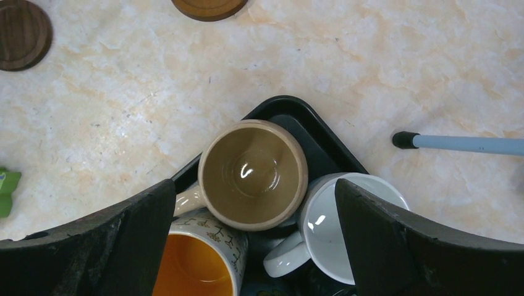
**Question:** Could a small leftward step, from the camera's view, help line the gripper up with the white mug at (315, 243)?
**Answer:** no

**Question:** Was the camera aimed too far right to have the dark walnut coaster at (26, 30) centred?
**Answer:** yes

